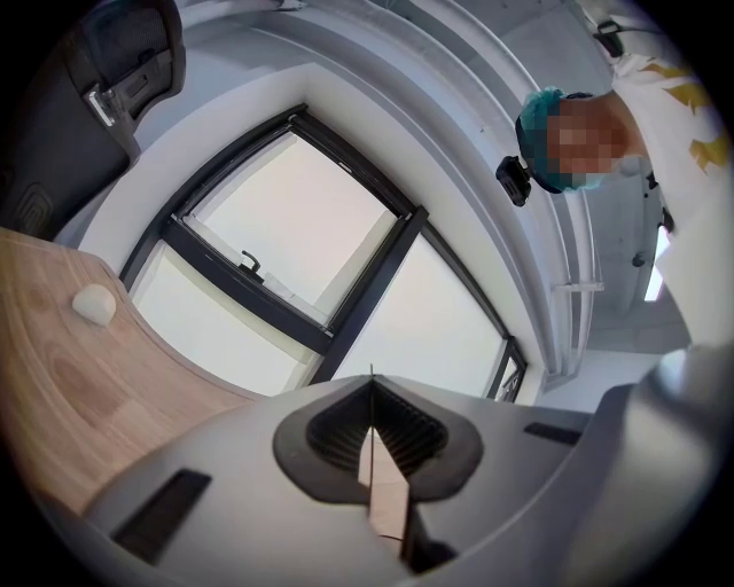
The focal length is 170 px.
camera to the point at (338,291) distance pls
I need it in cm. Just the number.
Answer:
74.1
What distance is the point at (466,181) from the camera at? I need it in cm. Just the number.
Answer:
71.4
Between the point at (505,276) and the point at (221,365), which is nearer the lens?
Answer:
point at (221,365)
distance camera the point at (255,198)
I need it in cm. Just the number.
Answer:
58.8
